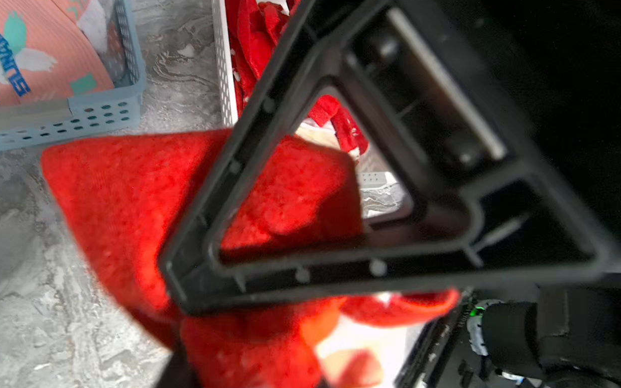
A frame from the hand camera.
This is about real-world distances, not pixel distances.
Input: How much distance lies between pixel <237, 341> and pixel <327, 379>, point to point? No need to be exact. Tell me briefly.
Output: Close to 20 mm.
Input: What's the depth of pixel <615, 381> in this frame? No need to be exact. Answer in a sentence.
Output: It's about 315 mm away.
Input: What depth would a depth sensor at the camera report for pixel <272, 239>? No need to be exact. Tell me briefly.
Output: Around 88 mm.
